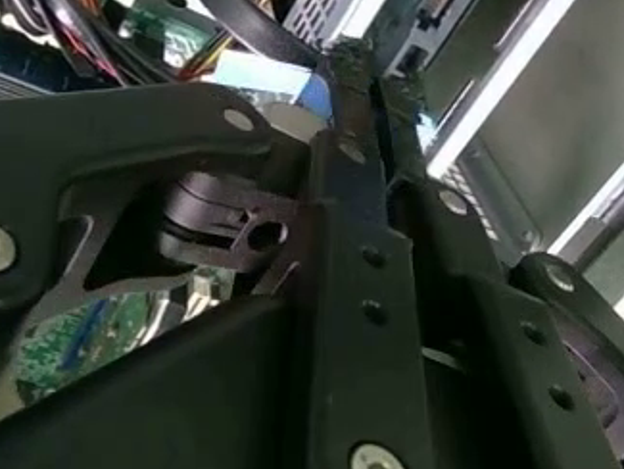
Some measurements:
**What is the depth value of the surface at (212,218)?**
~111 mm

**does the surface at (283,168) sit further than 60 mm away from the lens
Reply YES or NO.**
YES

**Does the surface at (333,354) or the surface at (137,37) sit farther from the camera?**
The surface at (137,37)

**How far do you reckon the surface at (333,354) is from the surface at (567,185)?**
~192 mm

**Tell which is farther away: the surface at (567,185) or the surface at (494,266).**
The surface at (567,185)

